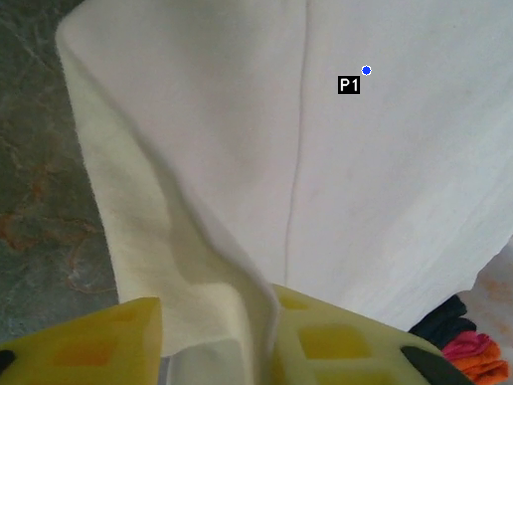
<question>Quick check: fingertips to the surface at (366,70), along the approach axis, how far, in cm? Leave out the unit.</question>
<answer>5.4</answer>
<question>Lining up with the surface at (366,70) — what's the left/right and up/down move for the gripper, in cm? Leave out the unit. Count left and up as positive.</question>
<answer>-5.0, 4.4</answer>
